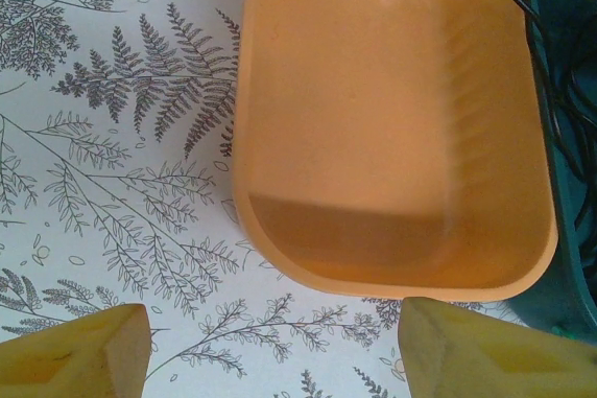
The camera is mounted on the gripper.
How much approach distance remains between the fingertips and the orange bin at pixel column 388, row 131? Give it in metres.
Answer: 0.177m.
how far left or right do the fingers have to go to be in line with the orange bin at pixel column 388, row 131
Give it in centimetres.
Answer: Right: 7.6cm.
